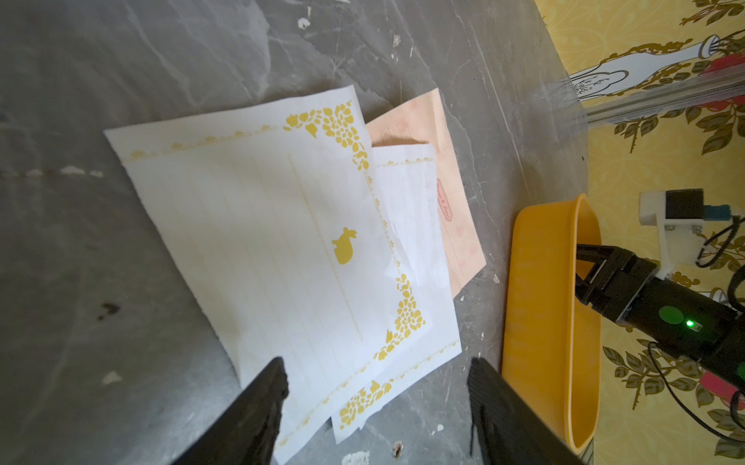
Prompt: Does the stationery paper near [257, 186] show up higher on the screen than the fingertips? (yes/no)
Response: yes

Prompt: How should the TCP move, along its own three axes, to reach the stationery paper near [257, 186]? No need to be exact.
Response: left by 5 centimetres, up by 5 centimetres, forward by 5 centimetres

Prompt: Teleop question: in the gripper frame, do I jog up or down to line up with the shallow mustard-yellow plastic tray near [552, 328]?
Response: down

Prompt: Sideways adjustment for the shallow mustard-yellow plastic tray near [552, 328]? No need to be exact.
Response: right by 16 centimetres

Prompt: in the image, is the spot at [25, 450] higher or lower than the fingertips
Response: lower

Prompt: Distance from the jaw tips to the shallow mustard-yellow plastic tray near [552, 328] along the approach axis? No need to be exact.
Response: around 11 centimetres

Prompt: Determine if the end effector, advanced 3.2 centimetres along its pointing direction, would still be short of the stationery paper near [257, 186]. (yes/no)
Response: yes

